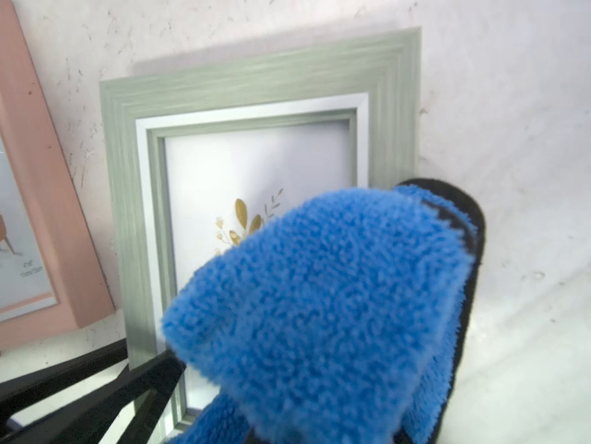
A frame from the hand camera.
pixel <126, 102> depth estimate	13.0 cm.
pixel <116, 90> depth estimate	13.1 cm.
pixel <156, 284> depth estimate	14.0 cm.
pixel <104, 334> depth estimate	18.0 cm.
